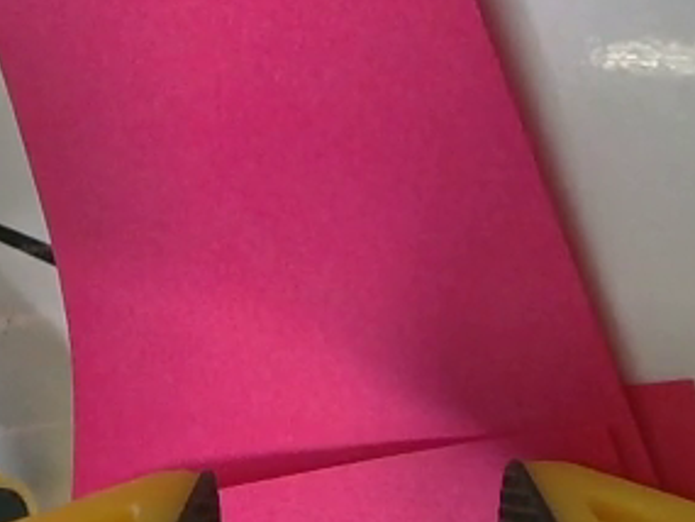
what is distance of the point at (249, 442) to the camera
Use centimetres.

From the viewpoint of this photo, the point at (249, 442) is 13.1 cm away.

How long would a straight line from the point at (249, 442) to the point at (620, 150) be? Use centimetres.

A straight line from the point at (249, 442) to the point at (620, 150) would be 6.8 cm long.

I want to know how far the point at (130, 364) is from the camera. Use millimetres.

The distance from the camera to the point at (130, 364) is 153 mm.

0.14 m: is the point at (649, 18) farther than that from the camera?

no

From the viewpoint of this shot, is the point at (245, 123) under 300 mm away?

yes

